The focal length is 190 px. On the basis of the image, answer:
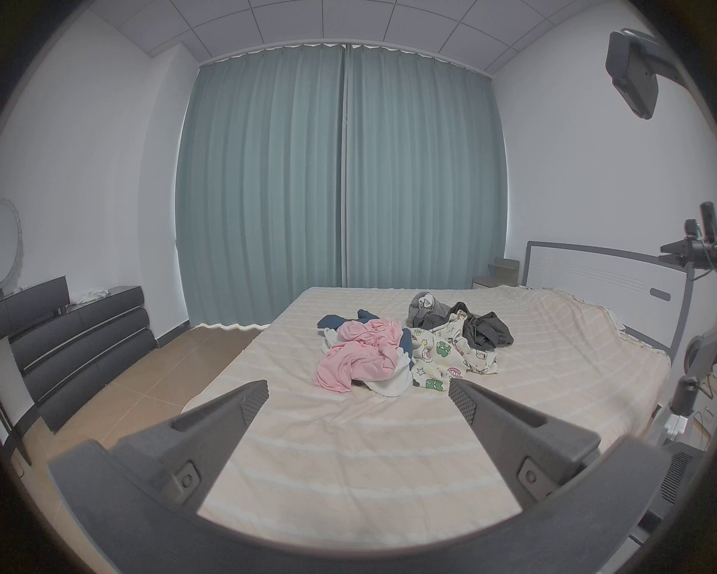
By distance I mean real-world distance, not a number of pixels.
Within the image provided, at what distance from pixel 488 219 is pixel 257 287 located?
233.4 cm

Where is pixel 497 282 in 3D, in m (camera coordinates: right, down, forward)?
(1.404, -0.042, 1.676)

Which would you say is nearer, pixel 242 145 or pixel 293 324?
pixel 293 324

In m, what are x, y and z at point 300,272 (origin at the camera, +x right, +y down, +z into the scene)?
(-0.487, -0.118, 1.602)

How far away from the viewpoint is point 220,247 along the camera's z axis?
57.96 inches

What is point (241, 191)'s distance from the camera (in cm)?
138.5

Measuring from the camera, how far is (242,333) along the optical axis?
63.15 inches

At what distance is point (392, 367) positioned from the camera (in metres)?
0.422

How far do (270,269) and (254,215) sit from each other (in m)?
0.477

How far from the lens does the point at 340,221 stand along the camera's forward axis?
4.997 ft

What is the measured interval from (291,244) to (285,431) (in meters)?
1.435

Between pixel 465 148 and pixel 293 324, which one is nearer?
pixel 293 324

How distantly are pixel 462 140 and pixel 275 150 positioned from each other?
1.726m

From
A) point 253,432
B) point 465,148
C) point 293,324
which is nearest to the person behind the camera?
point 253,432

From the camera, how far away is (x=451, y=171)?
152.1 cm

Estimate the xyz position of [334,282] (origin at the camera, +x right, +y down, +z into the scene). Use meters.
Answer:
(-0.193, -0.039, 1.638)

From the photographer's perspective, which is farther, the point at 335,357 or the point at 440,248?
the point at 440,248

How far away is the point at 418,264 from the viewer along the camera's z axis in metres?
1.692

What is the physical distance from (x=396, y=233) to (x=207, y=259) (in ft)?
5.615

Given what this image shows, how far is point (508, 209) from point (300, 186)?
206.6cm

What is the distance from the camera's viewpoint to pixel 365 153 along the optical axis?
1.415m

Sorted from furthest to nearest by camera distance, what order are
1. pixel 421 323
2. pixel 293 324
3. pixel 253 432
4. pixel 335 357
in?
1. pixel 293 324
2. pixel 421 323
3. pixel 335 357
4. pixel 253 432

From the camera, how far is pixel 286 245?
1.548 m
